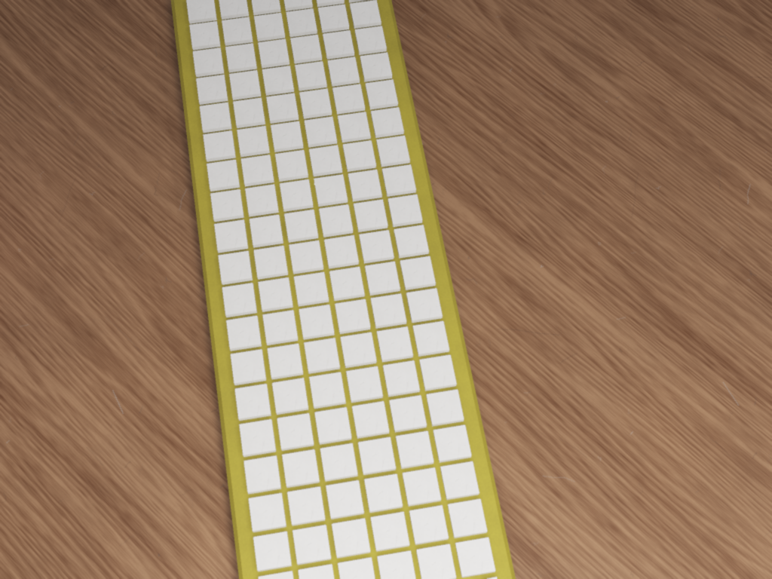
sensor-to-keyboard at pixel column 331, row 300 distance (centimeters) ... 60
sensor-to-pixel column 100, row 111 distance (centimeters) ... 67
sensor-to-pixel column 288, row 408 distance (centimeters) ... 58
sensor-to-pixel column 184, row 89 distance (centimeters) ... 66
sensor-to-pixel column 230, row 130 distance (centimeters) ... 65
